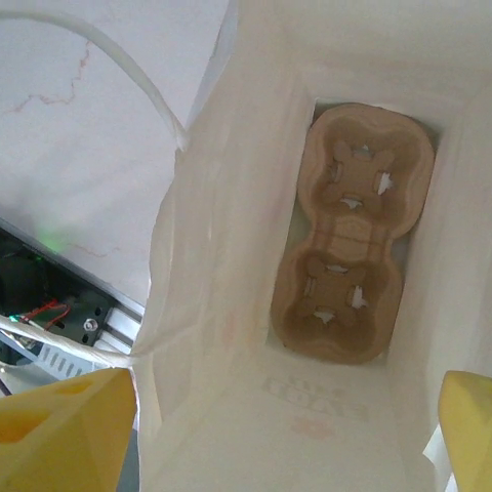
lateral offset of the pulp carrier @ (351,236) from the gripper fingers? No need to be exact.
Right 5 cm.
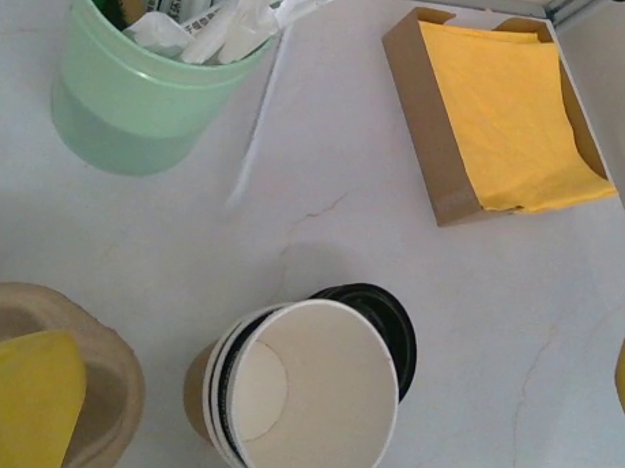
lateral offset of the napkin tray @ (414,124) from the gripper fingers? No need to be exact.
Right 7 cm.
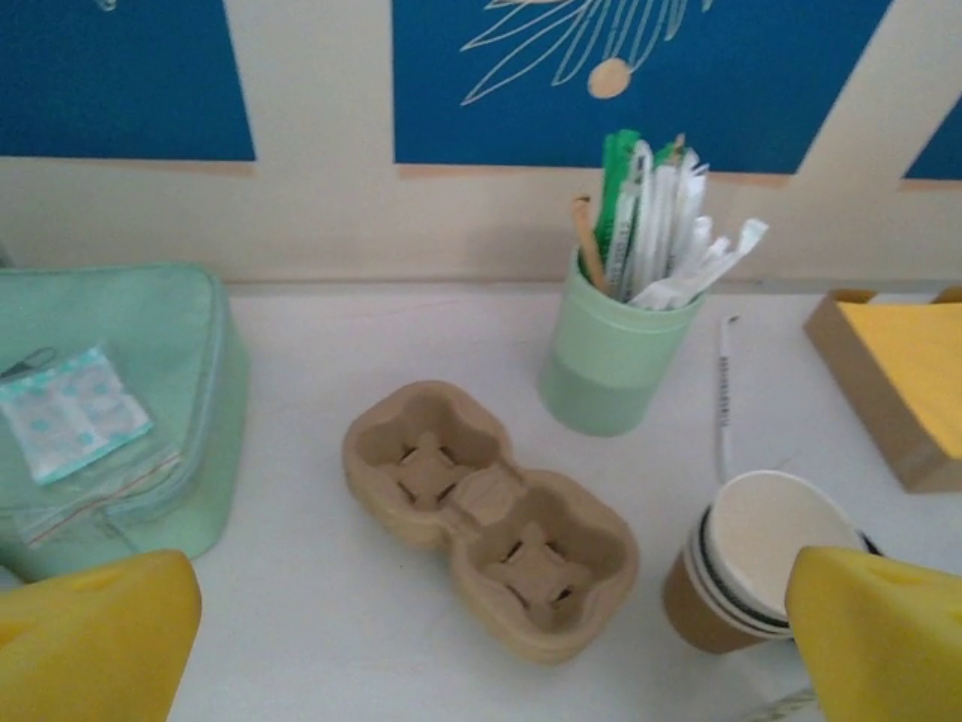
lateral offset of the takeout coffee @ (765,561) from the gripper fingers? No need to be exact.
Right 19 cm.
